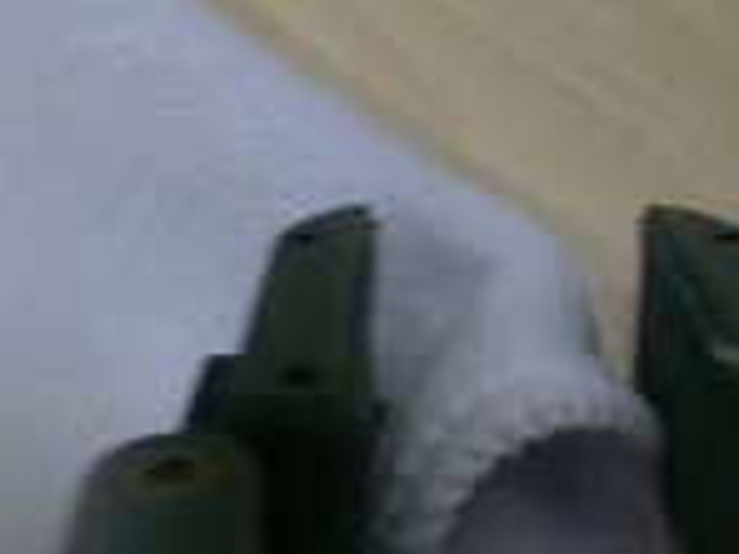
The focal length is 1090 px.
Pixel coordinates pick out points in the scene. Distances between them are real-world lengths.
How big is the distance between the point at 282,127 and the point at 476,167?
0.02 metres

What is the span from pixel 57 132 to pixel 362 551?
0.07 m

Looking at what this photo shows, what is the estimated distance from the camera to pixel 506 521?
0.09 m

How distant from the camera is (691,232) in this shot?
89 mm

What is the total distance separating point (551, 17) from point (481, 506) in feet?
0.22

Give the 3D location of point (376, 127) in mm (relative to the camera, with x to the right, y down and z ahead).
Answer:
(1, -18, 130)

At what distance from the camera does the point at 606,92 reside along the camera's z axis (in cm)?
12.7

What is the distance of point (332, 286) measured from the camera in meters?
0.09

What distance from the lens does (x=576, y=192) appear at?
12.2 cm

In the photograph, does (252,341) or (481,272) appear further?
(481,272)

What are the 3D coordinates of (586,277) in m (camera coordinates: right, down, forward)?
(0.022, 0.000, 0.107)

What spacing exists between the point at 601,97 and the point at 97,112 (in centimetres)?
5.9

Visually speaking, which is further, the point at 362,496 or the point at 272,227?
the point at 272,227

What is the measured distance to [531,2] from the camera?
13.4 centimetres

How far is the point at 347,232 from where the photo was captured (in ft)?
0.31

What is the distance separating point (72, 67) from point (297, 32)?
2.8cm

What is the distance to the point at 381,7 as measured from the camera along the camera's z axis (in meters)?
0.14

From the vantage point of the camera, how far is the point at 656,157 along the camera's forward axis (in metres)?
0.12

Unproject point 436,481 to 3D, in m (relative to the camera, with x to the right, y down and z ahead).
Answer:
(0.005, 0.015, 0.082)

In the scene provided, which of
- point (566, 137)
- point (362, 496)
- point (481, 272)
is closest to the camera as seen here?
point (362, 496)

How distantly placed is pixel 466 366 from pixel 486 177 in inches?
1.59

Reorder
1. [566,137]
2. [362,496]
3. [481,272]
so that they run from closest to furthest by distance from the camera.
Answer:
[362,496]
[481,272]
[566,137]

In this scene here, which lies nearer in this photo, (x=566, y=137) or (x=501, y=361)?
(x=501, y=361)
